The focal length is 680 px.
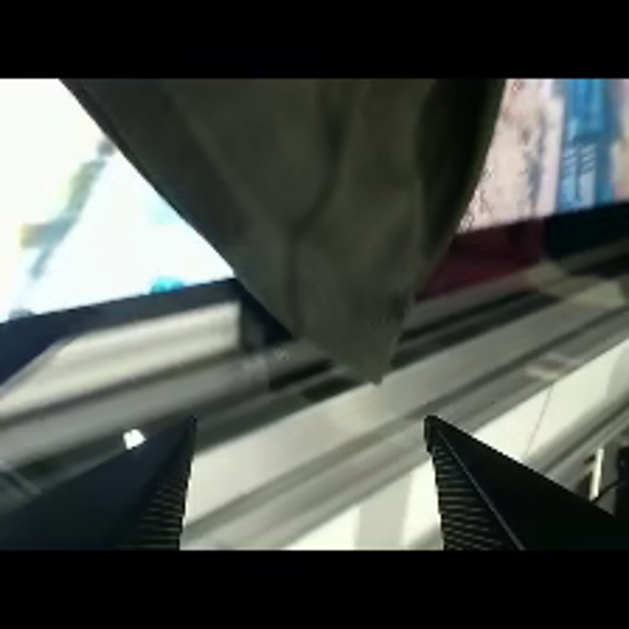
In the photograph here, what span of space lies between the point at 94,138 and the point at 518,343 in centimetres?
28.5

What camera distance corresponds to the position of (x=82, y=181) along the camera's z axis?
0.192 meters

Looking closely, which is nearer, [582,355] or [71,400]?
[71,400]

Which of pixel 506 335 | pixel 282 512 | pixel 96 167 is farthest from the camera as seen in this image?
pixel 506 335

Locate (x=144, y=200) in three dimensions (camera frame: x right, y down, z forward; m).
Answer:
(-0.046, -0.038, 0.207)

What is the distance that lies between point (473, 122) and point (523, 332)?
137 mm

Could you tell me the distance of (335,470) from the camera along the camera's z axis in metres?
0.295

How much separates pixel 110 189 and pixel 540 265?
11.38 inches

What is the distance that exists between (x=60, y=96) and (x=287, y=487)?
0.170 meters

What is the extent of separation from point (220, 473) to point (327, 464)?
0.059 m

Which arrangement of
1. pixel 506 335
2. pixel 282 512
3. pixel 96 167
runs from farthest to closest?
pixel 506 335, pixel 282 512, pixel 96 167

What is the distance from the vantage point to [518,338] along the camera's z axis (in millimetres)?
396

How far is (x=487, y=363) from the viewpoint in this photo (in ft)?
1.228

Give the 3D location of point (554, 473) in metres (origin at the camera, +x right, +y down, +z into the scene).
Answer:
(0.168, 0.095, 0.435)

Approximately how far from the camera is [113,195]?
0.653 feet

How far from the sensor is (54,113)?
18.2 cm

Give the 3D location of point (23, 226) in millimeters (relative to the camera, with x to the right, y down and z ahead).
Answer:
(-73, -27, 183)

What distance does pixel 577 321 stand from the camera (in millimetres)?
446

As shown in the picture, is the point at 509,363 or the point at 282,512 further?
the point at 509,363

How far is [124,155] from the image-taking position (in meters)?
0.200

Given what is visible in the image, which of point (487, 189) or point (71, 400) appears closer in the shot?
point (71, 400)

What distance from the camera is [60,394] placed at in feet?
0.705
